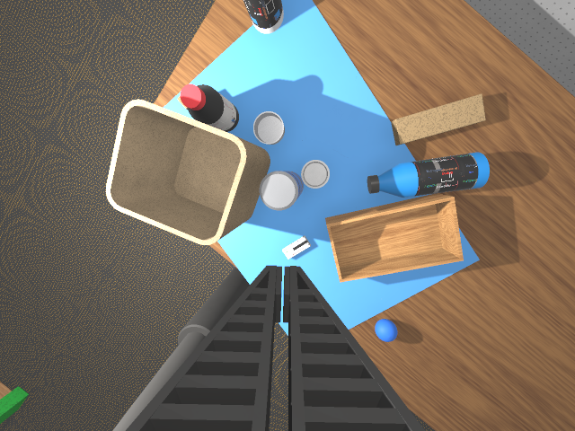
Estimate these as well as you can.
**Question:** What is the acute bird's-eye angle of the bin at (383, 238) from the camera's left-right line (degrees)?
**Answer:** Approximately 14°

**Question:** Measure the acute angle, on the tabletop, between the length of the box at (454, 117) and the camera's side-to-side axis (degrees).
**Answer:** Approximately 15°

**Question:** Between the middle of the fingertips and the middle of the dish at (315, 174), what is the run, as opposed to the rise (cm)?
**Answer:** Approximately 4.5 centimetres

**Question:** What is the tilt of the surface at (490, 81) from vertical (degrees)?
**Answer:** Approximately 90°

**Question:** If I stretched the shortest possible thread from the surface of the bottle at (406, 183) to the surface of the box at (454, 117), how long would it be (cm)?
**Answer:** Approximately 3.0 centimetres

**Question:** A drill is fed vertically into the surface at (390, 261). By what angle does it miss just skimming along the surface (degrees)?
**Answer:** Approximately 2°

